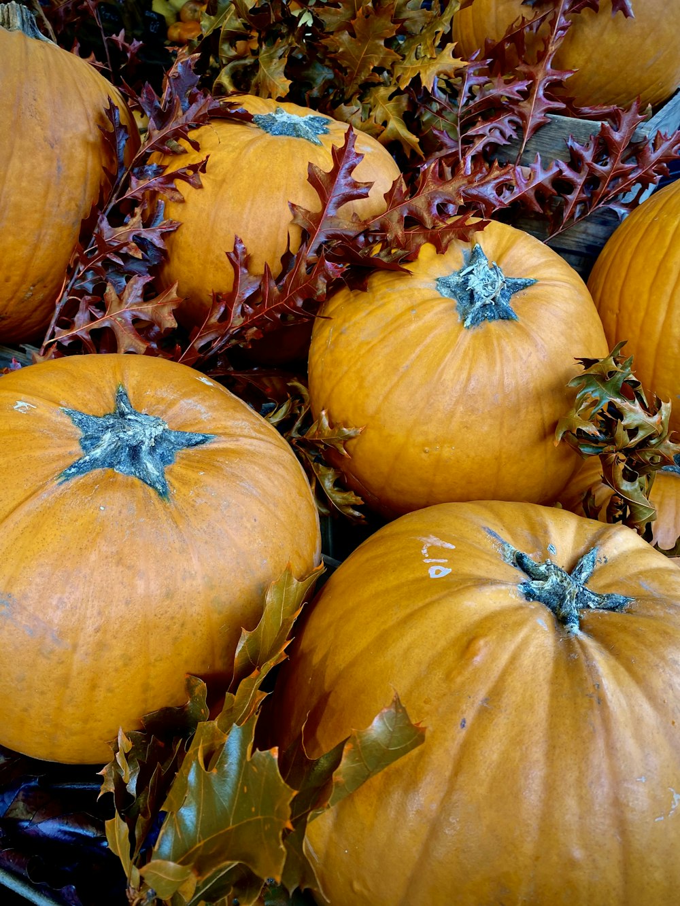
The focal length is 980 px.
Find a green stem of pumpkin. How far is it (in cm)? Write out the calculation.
Pixel: (562, 585)
Opposite edges: (487, 529), (621, 609)
Size in pixels = √((621 − 487)² + (609 − 529)²) = 156 px
True size ≈ 10.4 cm
Depth = focal length × true size / size in pixels = 980 × 10.4 / 156 = 65.3 cm
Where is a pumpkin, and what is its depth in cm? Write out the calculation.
Pixel: (456, 372)
Opposite edges: (347, 475), (570, 268)
Size in pixels = √((570 − 347)² + (475 − 268)²) = 304 px
True size ≈ 26.8 cm
Depth = focal length × true size / size in pixels = 980 × 26.8 / 304 = 86.4 cm
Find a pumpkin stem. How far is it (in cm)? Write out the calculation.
Pixel: (128, 444)
Opposite edges: (81, 438), (211, 438)
Size in pixels = 211 − 81 = 130 px
True size ≈ 9.2 cm
Depth = focal length × true size / size in pixels = 980 × 9.2 / 130 = 69.4 cm
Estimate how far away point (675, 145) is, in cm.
104.3
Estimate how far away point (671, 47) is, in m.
1.143
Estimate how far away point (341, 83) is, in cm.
115.1
